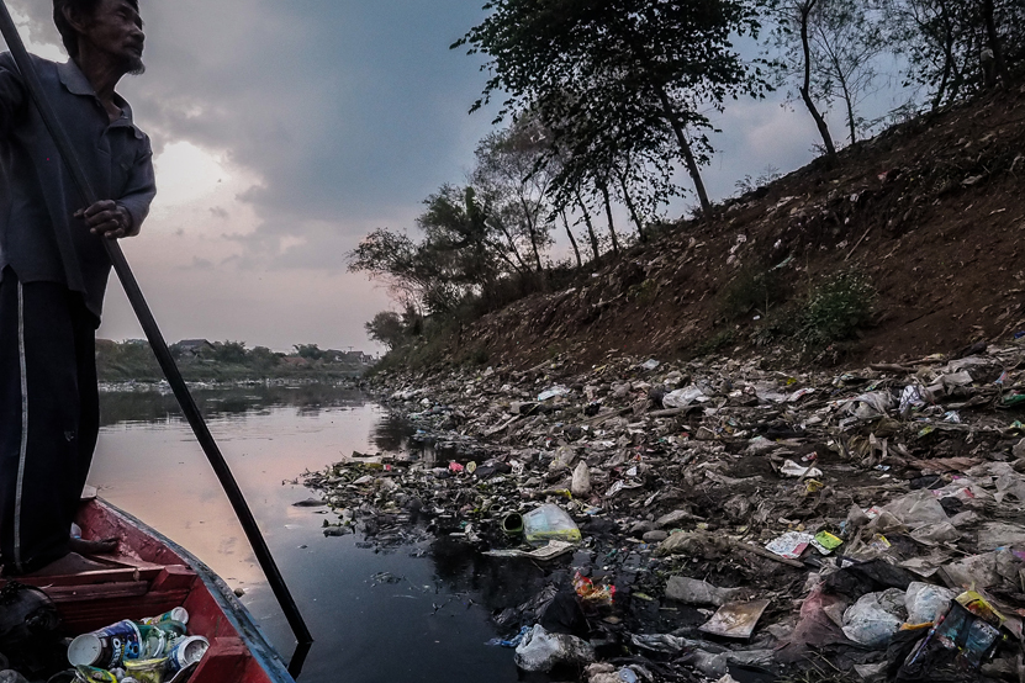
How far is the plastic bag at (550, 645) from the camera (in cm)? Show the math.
Opposite edges: (523, 639), (592, 661)
True span ~ 29.3 cm
Span in pixels = sqrt((592 - 523)**2 + (661 - 639)**2) = 72 px
Focal length ~ 600 px
Distance from the camera = focal length * true span / span in pixels = 600 * 29.3 / 72 = 244.2 cm
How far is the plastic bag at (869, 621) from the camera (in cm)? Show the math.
Opposite edges: (842, 618), (903, 618)
True span ~ 23.1 cm
Span in pixels = 903 - 842 = 61 px
Distance from the camera = focal length * true span / span in pixels = 600 * 23.1 / 61 = 227.2 cm
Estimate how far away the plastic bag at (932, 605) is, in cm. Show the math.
Opposite edges: (904, 595), (954, 595)
True span ~ 18.5 cm
Span in pixels = 954 - 904 = 50 px
Distance from the camera = focal length * true span / span in pixels = 600 * 18.5 / 50 = 222.0 cm
